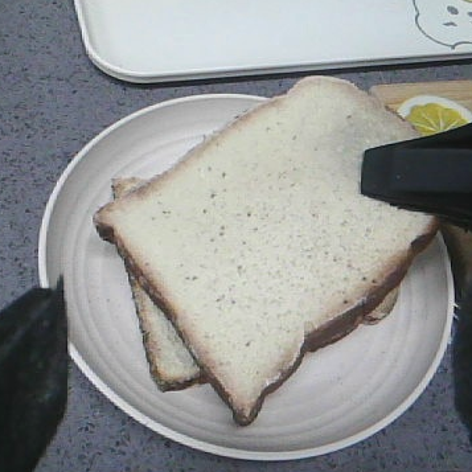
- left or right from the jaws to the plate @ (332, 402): right
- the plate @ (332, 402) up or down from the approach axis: down
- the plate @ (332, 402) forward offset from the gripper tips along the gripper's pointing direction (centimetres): 14.1
